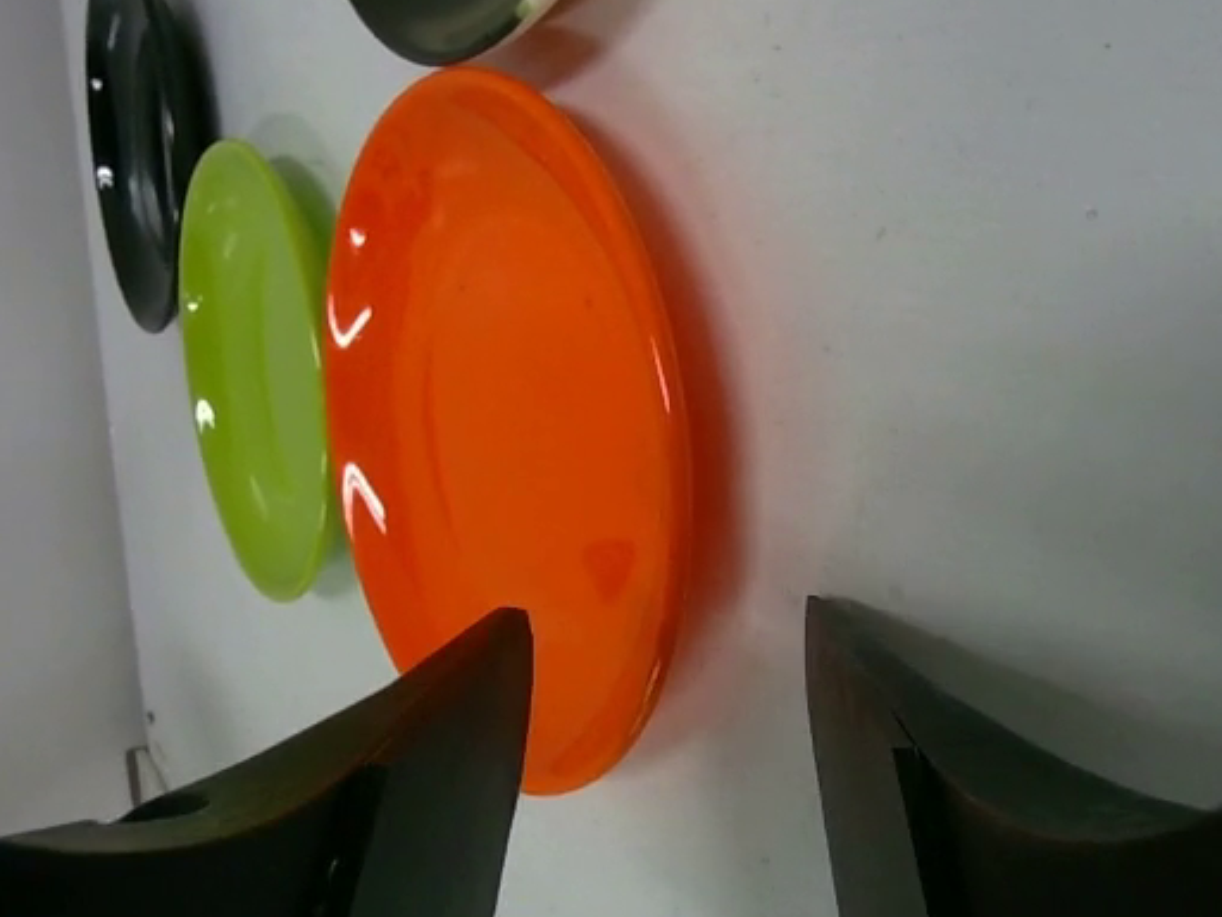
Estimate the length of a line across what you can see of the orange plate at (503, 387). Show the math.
Real size ≈ 14.5 cm
Edge pixels: (476, 69), (542, 792)
Size in the image = √((542 - 476)² + (792 - 69)²) = 726 px
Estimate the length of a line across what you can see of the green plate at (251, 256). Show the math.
Real size ≈ 14.9 cm
Edge pixels: (245, 143), (266, 595)
Size in the image = √((266 - 245)² + (595 - 143)²) = 452 px
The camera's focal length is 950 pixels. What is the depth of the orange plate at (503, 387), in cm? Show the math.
Distance from the camera = focal length · real size / size in the image = 950 · 14.5 / 726 = 19.0 cm
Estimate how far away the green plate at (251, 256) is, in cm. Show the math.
Distance from the camera = focal length · real size / size in the image = 950 · 14.9 / 452 = 31.3 cm
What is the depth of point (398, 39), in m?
0.191
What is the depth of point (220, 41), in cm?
32.9
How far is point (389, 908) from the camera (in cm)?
8.0
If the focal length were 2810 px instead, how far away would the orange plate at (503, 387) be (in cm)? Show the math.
Distance from the camera = focal length · real size / size in the image = 2810 · 14.5 / 726 = 56.1 cm
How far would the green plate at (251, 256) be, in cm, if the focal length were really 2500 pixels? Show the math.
Distance from the camera = focal length · real size / size in the image = 2500 · 14.9 / 452 = 82.4 cm
